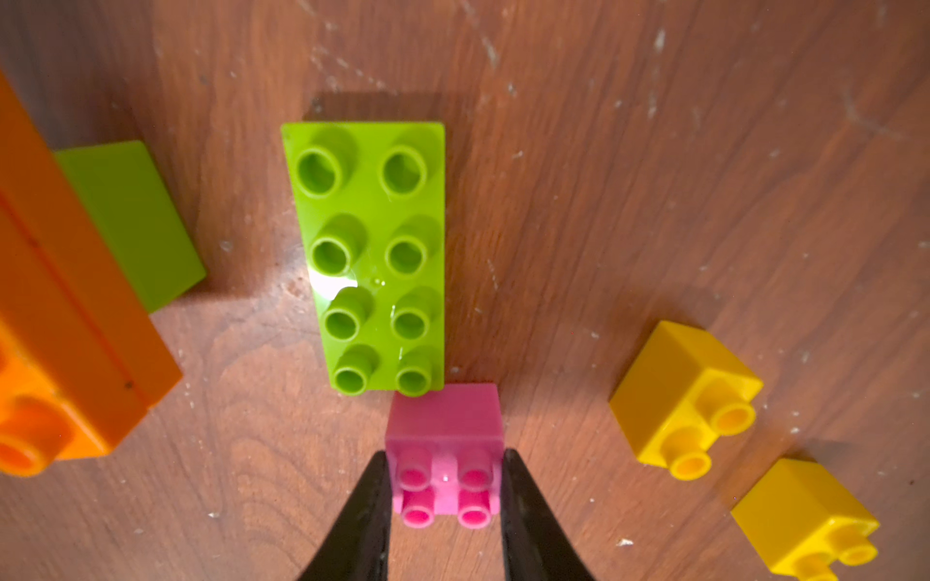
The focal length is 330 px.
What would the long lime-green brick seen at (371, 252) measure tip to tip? 5.7 cm.
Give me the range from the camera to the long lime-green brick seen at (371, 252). 7.0 cm.
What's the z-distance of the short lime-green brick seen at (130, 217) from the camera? 6.8 cm.
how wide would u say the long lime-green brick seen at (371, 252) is 2.8 cm.
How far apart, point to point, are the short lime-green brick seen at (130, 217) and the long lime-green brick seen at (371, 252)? 5.1 cm.
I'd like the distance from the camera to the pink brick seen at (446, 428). 8.6 cm.
